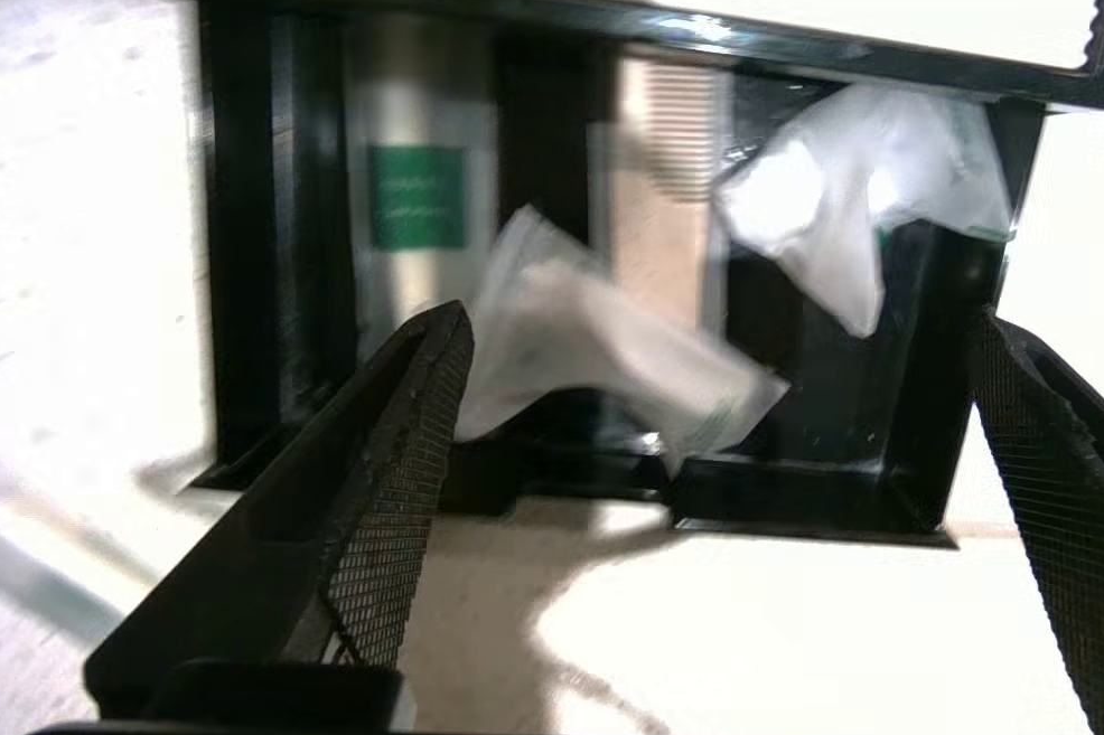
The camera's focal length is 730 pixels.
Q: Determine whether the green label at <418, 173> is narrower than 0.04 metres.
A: Yes.
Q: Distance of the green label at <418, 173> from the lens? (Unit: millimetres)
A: The green label at <418, 173> sits about 196 millimetres away.
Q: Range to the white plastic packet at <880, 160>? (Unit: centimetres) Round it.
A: The white plastic packet at <880, 160> sits about 19 centimetres away.
